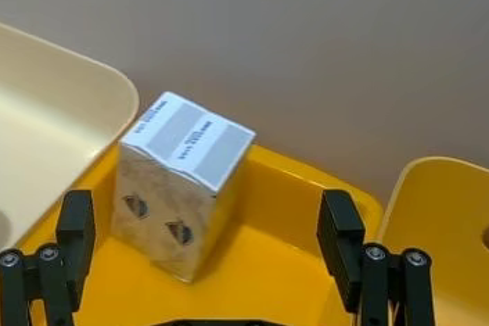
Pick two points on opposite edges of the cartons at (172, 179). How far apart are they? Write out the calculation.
Actual size ≈ 11.1 cm
Opposite edges: (140, 249), (206, 110)
Size in the image = √((206 − 140)² + (249 − 110)²) = 154 px
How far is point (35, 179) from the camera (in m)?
0.444
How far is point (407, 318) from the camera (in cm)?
13.0
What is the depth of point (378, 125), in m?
0.347
